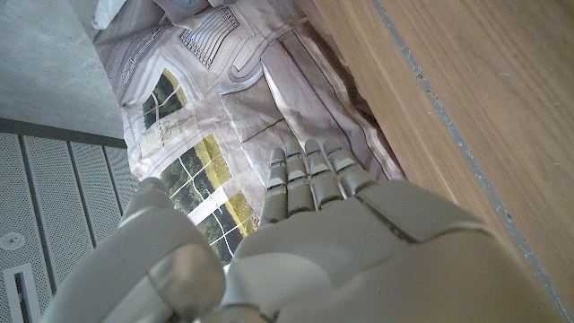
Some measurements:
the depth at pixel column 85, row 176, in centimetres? ~124.6 centimetres
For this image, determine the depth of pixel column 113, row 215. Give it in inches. ~51.2 inches
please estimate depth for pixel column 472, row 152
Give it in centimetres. ~25.7 centimetres
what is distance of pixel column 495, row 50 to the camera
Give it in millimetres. ~177 millimetres
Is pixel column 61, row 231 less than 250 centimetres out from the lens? yes
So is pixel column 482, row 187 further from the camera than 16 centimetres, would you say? yes
